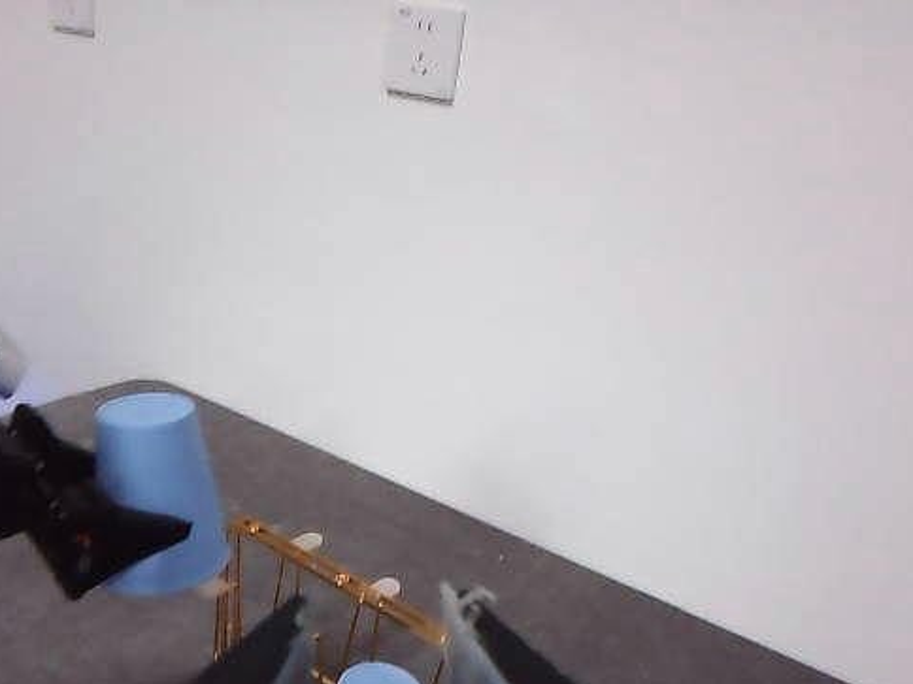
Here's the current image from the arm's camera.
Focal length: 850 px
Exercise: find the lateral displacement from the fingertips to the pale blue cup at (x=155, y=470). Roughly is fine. left 12 cm
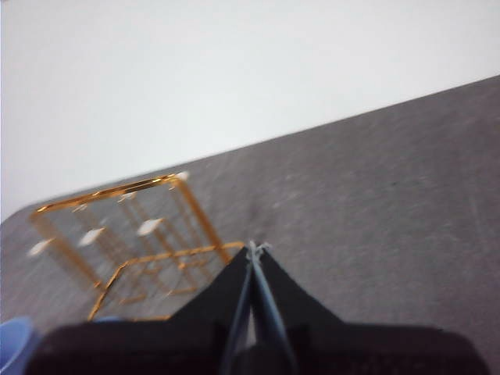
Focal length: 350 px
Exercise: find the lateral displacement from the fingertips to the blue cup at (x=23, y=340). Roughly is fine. left 24 cm
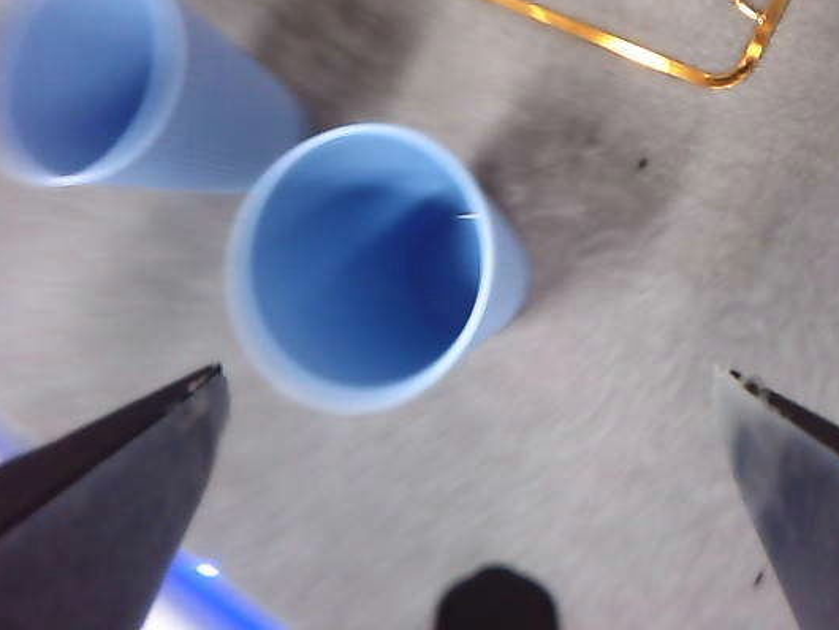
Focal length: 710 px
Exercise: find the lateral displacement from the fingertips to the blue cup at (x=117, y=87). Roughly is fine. left 16 cm
